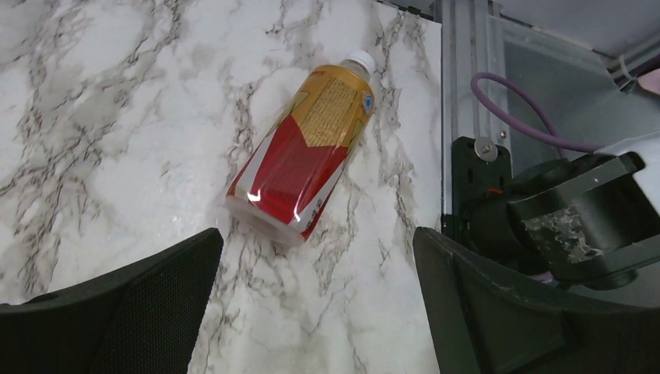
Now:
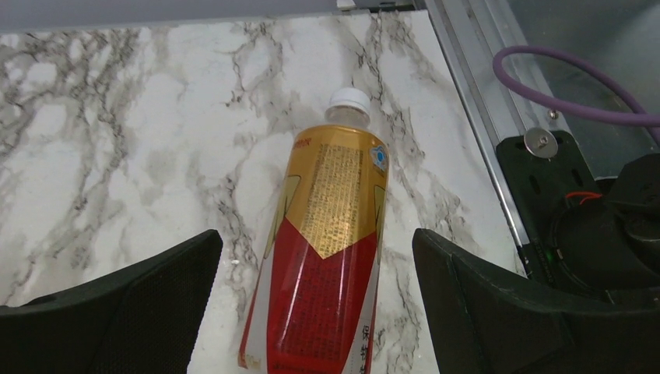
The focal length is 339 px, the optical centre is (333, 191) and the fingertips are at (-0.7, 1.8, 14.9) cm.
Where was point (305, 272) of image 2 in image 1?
[293, 149]
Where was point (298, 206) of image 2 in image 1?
[301, 110]
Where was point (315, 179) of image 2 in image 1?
[319, 97]
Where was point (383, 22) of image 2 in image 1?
[405, 20]
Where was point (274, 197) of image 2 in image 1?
[280, 111]
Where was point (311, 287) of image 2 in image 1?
[294, 160]
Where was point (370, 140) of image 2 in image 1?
[365, 88]
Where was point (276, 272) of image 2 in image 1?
[273, 144]
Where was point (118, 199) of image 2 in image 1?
[162, 67]
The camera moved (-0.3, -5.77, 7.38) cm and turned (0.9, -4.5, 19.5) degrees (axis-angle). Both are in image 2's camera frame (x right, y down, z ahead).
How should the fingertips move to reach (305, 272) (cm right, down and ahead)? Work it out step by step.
In image 1: (293, 149)
Lens distortion: small
Without the rotation = (293, 149) rotated by (-0.9, 4.5, -19.5) degrees = (309, 166)
Disparity in y = 166 − 272 = -106 px
Pixels from centre = 166 − 191 = -25 px
Depth = (focal length × move down − pixels from centre × move ahead) / disparity = (339 × (-5.77) − (-25) × 7.38) / (-106) = (-1956.03 − (-184.5)) / (-106) = -1771.53 / (-106) = 16.7 cm
Right of the camera = (x − centre x) × depth / focal length = (305 − 333) × 16.7 / 339 = -1.4 cm
Down from the camera = (y − centre y) × depth / focal length = (272 − 191) × 16.7 / 339 = 4.0 cm
From the fingertips = (right, down, depth) − fingertips = (-1.4, 4.0, 16.7) − (-0.7, 1.8, 14.9) = (-0.7, 2.2, 1.8) cm
Would closing now pinch that exact spot? no
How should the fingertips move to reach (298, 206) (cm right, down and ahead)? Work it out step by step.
In image 1: (301, 110)
Lens distortion: small
Without the rotation = (301, 110) rotated by (-0.9, 4.5, -19.5) degrees = (303, 127)
Disparity in y = 127 − 206 = -79 px
Pixels from centre = 127 − 191 = -64 px
Depth = (focal length × move down − pixels from centre × move ahead) / disparity = (339 × (-5.77) − (-64) × 7.38) / (-79) = (-1956.03 − (-472.32)) / (-79) = -1483.71 / (-79) = 18.8 cm
Right of the camera = (x − centre x) × depth / focal length = (298 − 333) × 18.8 / 339 = -1.9 cm
Down from the camera = (y − centre y) × depth / focal length = (206 − 191) × 18.8 / 339 = 0.8 cm
From the fingertips = (right, down, depth) − fingertips = (-1.9, 0.8, 18.8) − (-0.7, 1.8, 14.9) = (-1.2, -1.0, 3.9) cm
Would closing now pinch that exact spot? no
